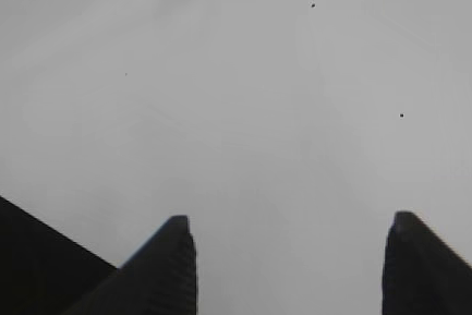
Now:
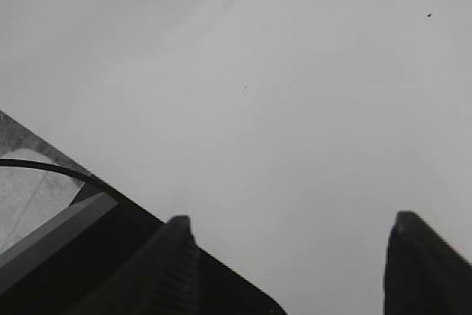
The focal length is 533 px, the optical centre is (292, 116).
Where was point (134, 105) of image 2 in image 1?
[0, 93]
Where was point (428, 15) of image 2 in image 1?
[313, 5]
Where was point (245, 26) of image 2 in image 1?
[125, 11]
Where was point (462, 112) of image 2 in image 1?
[344, 102]
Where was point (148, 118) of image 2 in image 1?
[16, 108]
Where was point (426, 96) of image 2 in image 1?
[310, 86]
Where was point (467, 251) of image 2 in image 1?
[347, 236]
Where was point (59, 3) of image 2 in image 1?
out of view
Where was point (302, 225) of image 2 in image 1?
[186, 217]
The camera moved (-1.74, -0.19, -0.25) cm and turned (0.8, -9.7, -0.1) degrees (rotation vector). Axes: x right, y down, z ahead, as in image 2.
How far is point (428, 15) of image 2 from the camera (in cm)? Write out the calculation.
Match in image 1: (313, 5)
Lens distortion: small
With the camera's turn undone = (313, 5) rotated by (-0.8, 9.7, 0.1) degrees = (405, 11)
Disparity in x = 405 − 428 = -23 px
Pixels from centre = 405 − 292 = 113 px
Depth = (focal length × move right − pixels from centre × move ahead) ÷ disparity = (533 × (-1.74) − 113 × (-0.25)) ÷ (-23) = (-927.42 − (-28.25)) ÷ (-23) = -899.17 ÷ (-23) = 39.1 cm
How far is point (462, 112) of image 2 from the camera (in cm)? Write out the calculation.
Match in image 1: (344, 102)
Lens distortion: small
With the camera's turn undone = (344, 102) rotated by (-0.8, 9.7, 0.1) degrees = (438, 109)
Disparity in x = 438 − 462 = -24 px
Pixels from centre = 438 − 292 = 146 px
Depth = (focal length × move right − pixels from centre × move ahead) ÷ disparity = (533 × (-1.74) − 146 × (-0.25)) ÷ (-24) = (-927.42 − (-36.5)) ÷ (-24) = -890.92 ÷ (-24) = 37.1 cm
